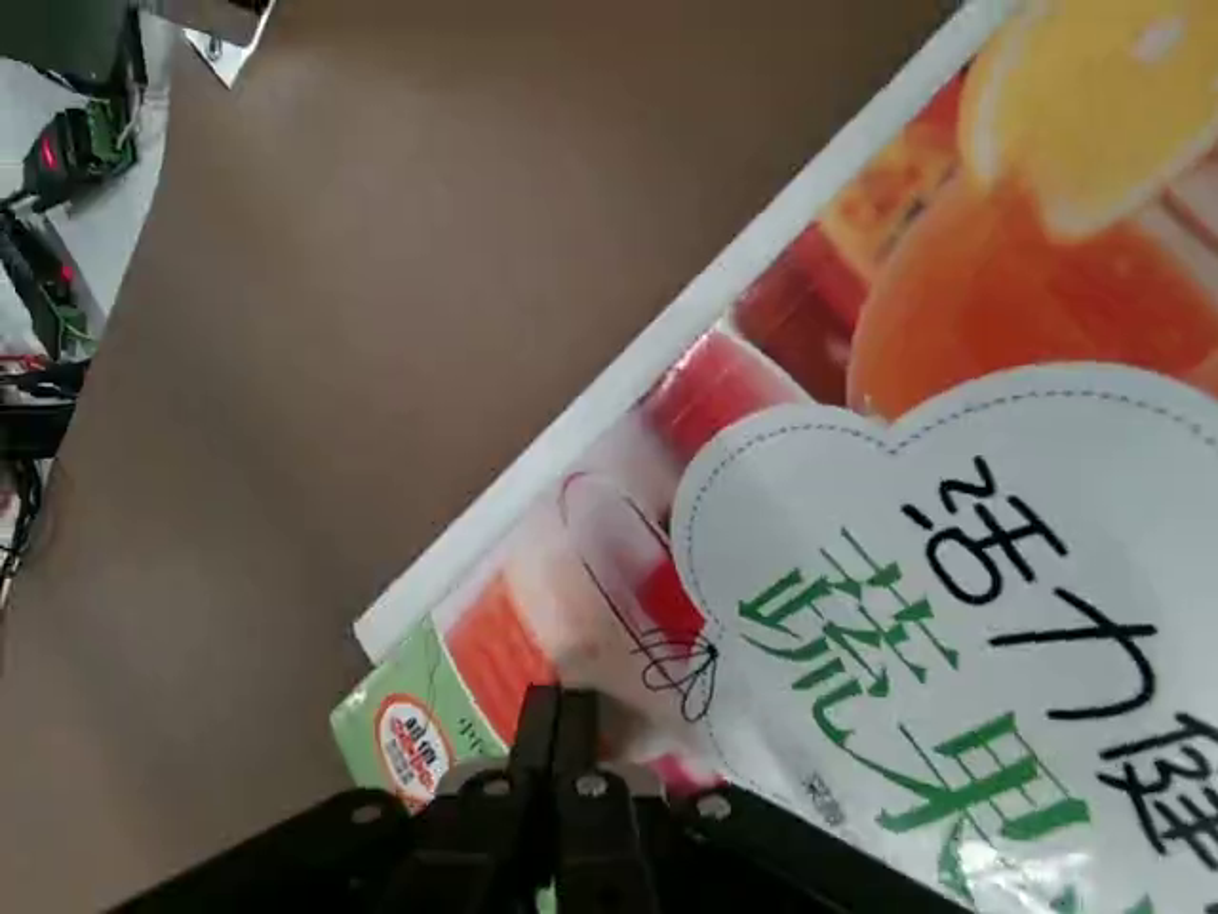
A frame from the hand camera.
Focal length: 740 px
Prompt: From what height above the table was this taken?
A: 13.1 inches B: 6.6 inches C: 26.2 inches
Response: B

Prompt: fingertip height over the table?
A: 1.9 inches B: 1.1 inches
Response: A

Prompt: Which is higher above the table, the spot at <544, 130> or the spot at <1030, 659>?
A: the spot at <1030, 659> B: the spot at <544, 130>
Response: A

